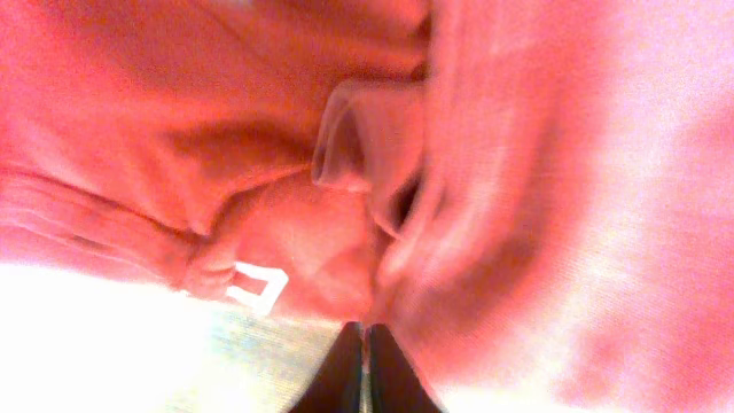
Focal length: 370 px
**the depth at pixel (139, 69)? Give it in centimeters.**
11.4

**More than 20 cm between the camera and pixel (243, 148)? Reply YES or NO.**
NO

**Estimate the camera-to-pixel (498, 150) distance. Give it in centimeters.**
10.4

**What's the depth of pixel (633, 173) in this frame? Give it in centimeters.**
10.4

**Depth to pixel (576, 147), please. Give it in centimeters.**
10.0

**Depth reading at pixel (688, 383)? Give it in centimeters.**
11.9

